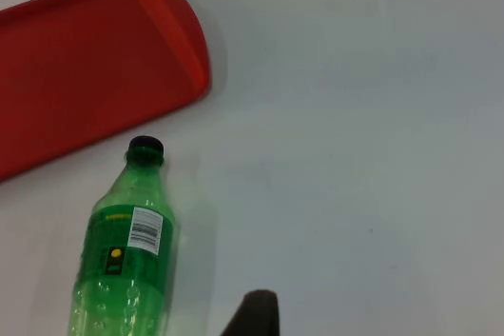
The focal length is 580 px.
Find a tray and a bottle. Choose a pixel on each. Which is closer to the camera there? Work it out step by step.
Tray: at (105, 54), depth ≈ 62.7 cm
Bottle: at (117, 316), depth ≈ 37.8 cm
Comparison: 37.8 < 62.7
Closer to the camera: bottle
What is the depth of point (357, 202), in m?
0.481
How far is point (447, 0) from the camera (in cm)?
64.7
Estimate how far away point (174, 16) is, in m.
0.621
